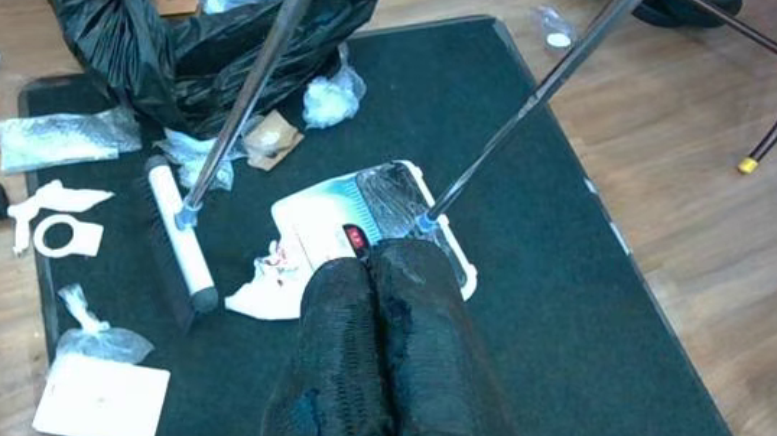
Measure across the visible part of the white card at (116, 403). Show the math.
Real size ≈ 14.5 cm
Endpoints: (44, 391), (161, 411)
Apparent size = √((161 - 44)² + (411 - 391)²) = 119 px
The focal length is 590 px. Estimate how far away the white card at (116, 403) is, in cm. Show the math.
Depth = focal length · real size / apparent size = 590 · 14.5 / 119 = 71.9 cm
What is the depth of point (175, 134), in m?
0.846
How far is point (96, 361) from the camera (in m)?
0.752
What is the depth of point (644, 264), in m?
1.019
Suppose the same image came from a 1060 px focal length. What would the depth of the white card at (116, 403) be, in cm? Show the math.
Depth = focal length · real size / apparent size = 1060 · 14.5 / 119 = 129.2 cm
